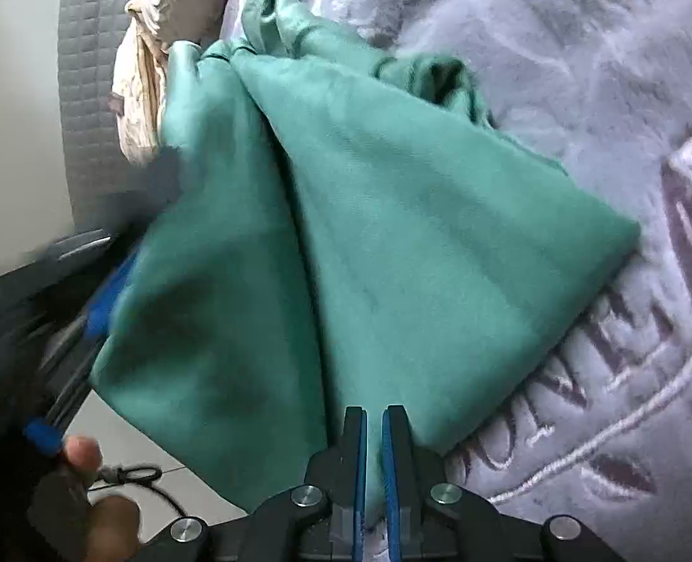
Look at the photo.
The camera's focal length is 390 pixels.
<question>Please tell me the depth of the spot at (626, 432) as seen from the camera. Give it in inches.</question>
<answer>approx. 2.3 inches</answer>
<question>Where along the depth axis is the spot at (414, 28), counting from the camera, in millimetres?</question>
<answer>approx. 111 millimetres</answer>
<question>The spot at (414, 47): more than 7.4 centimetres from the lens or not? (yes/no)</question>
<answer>yes</answer>
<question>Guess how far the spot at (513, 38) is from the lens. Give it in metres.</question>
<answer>approx. 0.077 metres</answer>
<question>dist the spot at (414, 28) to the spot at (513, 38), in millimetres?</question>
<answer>approx. 46 millimetres</answer>
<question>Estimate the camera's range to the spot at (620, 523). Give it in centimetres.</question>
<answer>approx. 5.5 centimetres</answer>
